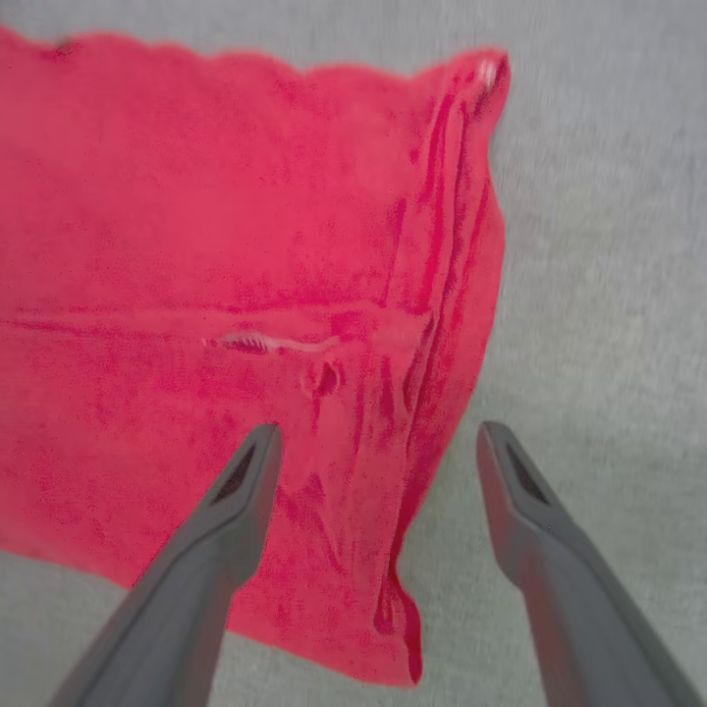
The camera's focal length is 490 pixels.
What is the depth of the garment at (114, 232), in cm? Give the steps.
Real span ~ 22.7 cm
Opposite edges: (83, 569), (133, 41)
Span in pixels = sqrt((133 - 83)**2 + (569 - 41)**2) = 530 px
Distance = focal length * real span / span in pixels = 490 * 22.7 / 530 = 21.0 cm
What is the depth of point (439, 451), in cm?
16.8
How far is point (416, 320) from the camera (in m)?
0.165
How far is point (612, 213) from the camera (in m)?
0.178
